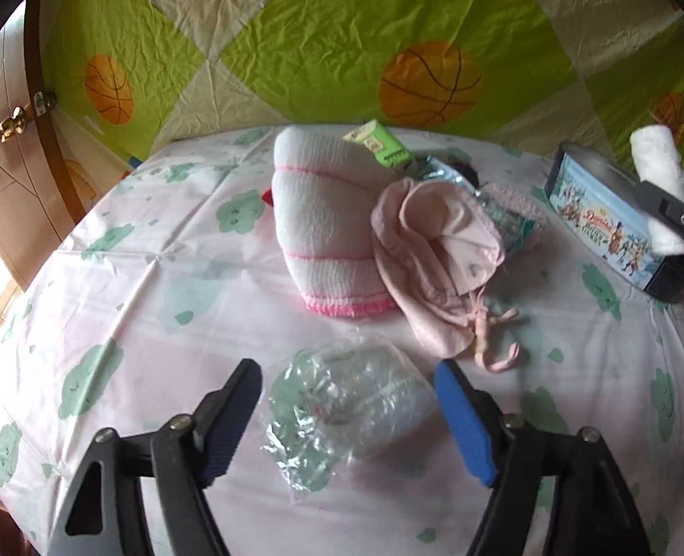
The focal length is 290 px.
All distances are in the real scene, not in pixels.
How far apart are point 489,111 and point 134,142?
0.65m

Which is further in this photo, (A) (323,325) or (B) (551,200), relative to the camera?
(B) (551,200)

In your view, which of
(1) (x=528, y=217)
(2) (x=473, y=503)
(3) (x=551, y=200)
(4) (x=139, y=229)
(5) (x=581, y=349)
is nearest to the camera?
(2) (x=473, y=503)

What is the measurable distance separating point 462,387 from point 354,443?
0.06 meters

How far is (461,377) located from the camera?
0.309 feet

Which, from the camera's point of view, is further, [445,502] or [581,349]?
[581,349]

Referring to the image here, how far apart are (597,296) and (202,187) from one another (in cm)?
40.2

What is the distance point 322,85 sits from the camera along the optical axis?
1.132 ft

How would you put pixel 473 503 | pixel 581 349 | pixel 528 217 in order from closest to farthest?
pixel 473 503 < pixel 581 349 < pixel 528 217

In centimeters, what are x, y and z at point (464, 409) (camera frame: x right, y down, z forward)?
(3.9, 4.2, 8.0)

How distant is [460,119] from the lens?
0.38 meters

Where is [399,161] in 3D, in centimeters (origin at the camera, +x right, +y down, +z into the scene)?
(4.5, -9.2, 21.1)

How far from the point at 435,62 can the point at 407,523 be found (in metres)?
0.46

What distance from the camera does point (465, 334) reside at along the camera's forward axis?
0.481 ft

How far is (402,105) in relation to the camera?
0.37m

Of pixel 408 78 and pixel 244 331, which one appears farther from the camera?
pixel 408 78

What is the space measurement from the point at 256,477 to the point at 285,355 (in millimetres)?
66

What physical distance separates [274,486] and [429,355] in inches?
4.06

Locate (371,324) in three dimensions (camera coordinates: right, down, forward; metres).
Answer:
(0.016, 0.026, 0.162)

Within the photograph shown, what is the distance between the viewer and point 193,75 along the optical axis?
32.3cm

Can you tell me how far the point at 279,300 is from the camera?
0.17 m

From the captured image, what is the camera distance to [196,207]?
0.835ft

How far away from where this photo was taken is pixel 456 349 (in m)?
0.14
